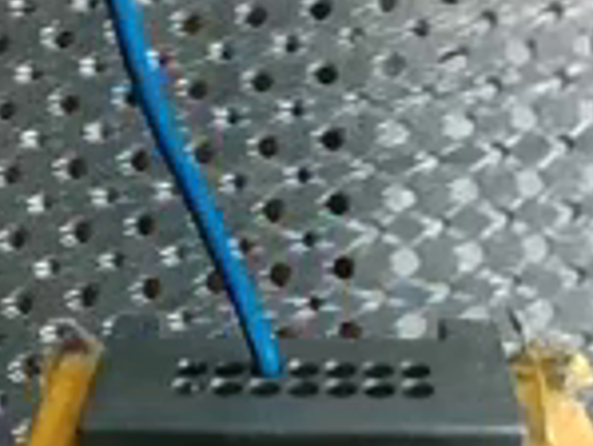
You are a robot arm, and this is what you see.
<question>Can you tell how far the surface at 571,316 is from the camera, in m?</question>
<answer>Close to 0.37 metres.</answer>
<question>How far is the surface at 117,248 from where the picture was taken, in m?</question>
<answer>Looks like 0.38 metres.</answer>
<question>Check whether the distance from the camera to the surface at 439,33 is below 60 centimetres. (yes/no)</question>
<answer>yes</answer>
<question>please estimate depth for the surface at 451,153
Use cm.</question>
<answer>That's 38 centimetres.</answer>
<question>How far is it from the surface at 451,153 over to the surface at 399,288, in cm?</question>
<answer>About 5 centimetres.</answer>
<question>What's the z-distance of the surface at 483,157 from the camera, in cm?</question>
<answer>Around 38 centimetres.</answer>
